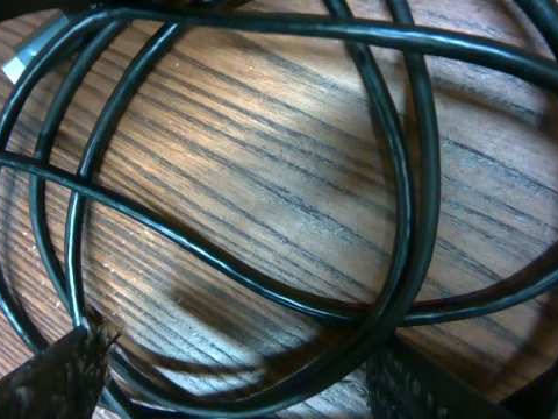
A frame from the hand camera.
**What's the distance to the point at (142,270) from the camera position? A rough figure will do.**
Looks like 114 mm.

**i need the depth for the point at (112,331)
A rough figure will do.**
Somewhere near 119 mm.

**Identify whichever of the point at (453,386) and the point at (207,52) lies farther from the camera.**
the point at (207,52)

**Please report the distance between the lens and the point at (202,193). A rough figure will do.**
About 108 mm from the camera.

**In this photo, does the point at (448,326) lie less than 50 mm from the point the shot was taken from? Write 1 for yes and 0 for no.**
0

